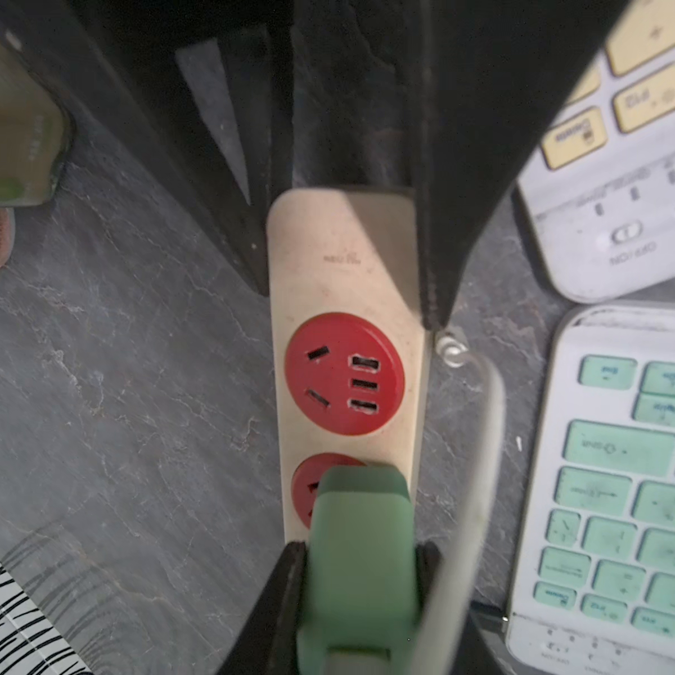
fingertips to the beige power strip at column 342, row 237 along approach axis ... 1.3 inches.
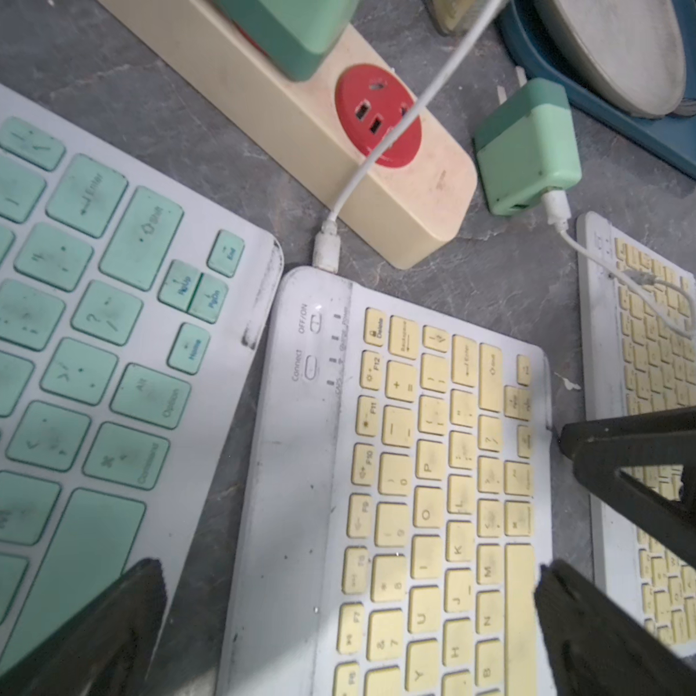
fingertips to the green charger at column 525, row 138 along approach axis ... 5.7 inches.
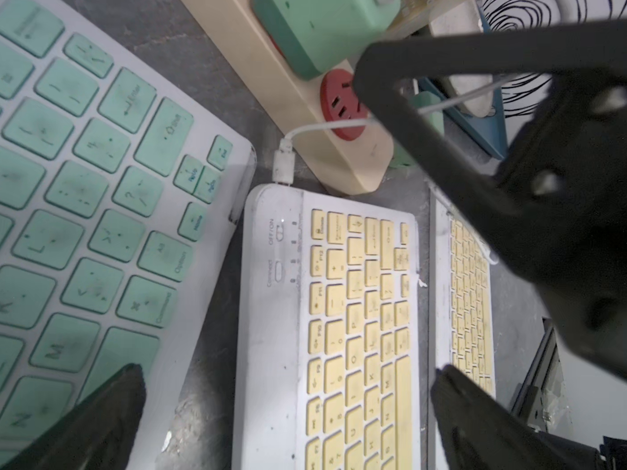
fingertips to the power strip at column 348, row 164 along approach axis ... 3.7 inches.
